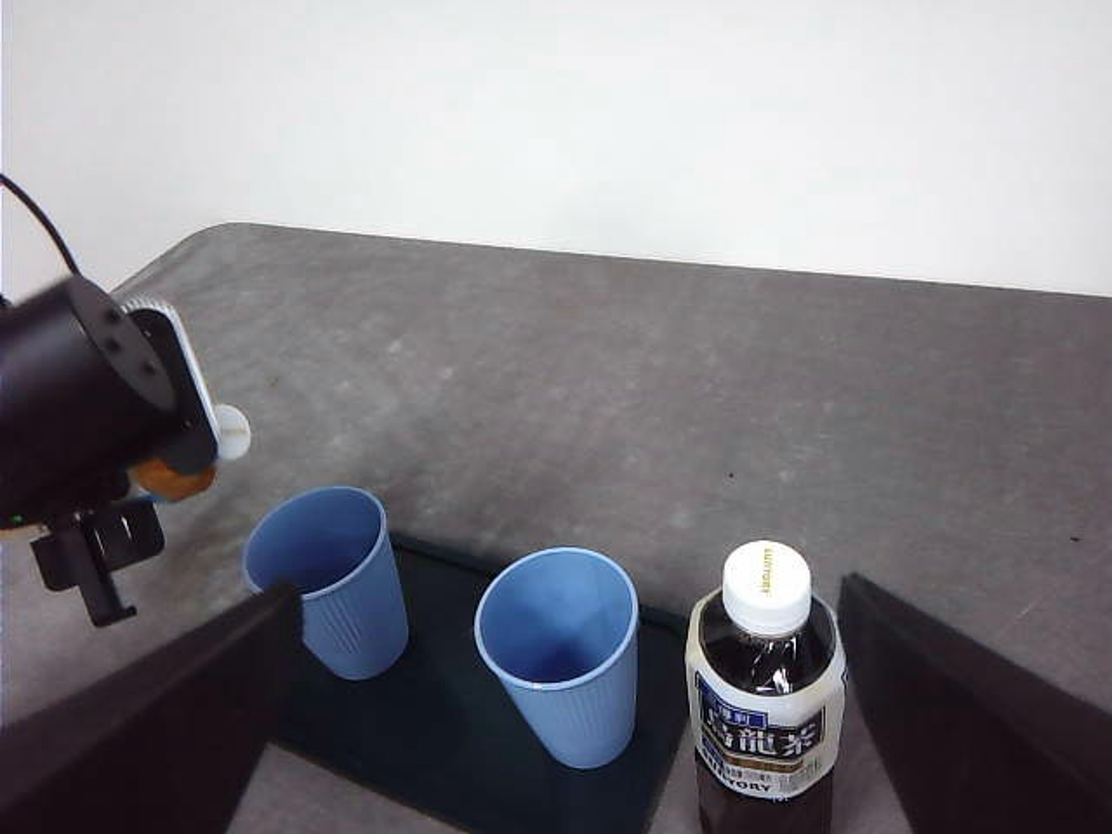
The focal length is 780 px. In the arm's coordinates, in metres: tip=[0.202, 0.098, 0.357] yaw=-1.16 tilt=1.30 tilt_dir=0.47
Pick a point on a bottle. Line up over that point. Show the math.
Bottle: pixel (767, 655)
Spot straight below the gripper: below the picture
Offset right in the picture ~ 0.042 m
Offset up in the picture ~ 0.093 m
Picture right, in the arm's axes = (cos(yaw), sin(yaw)) = (cos(-1.16), sin(-1.16)) = (0.399, -0.917)
Picture up, in the arm's axes = (-sin(yaw), cos(yaw)) = (0.917, 0.399)
Move = offset right * picture right + offset up * picture up = 0.042 * (0.399, -0.917) + 0.093 * (0.917, 0.399) = (0.102, -0.001) m
Target = tip + move = (0.202, 0.098) + (0.102, -0.001) = (0.304, 0.097) m
Distance to move = sqrt(0.102**2 + (-0.001)**2) = 0.102 m
Lined up before moving (within 0.02 m)? 0.102 >= 0.02, so no
